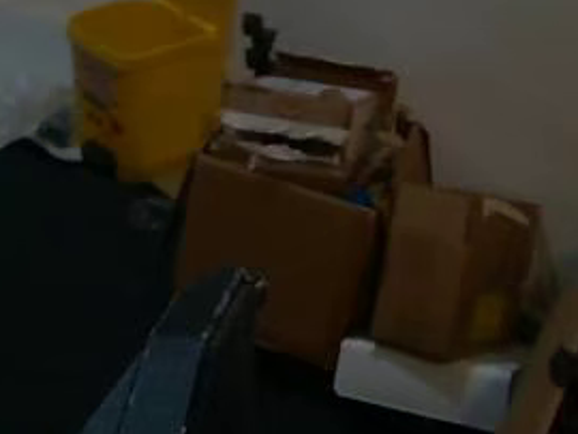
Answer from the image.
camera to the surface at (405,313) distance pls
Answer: roughly 993 millimeters
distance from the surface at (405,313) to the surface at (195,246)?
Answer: roughly 269 millimeters
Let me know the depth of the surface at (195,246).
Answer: roughly 1077 millimeters
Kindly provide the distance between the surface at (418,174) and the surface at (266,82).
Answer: roughly 231 millimeters
